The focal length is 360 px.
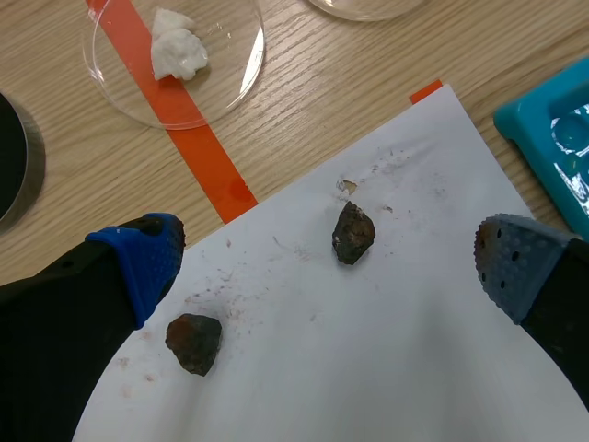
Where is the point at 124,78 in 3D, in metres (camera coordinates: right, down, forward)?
(-0.090, -0.078, 0.187)

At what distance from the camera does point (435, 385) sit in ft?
0.588

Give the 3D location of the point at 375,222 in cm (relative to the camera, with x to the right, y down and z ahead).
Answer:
(3.9, -0.3, 18.4)

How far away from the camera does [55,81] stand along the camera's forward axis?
18.7cm

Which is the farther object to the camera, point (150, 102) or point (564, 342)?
point (150, 102)

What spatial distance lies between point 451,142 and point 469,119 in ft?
0.051

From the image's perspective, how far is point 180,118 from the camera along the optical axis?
0.611 feet

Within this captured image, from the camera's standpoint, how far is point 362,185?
184mm

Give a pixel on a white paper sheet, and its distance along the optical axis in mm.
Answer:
(396,369), 179 mm

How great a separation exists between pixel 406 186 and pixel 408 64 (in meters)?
0.065

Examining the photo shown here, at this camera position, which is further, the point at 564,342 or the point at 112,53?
the point at 112,53

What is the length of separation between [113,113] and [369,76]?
0.134m

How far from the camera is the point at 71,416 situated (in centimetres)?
7.0

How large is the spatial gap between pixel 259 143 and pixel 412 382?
0.143 metres

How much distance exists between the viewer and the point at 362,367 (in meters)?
0.179

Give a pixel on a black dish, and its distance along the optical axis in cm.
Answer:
(11, 157), 17.9 cm

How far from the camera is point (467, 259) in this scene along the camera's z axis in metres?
0.182

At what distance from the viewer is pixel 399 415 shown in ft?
0.585
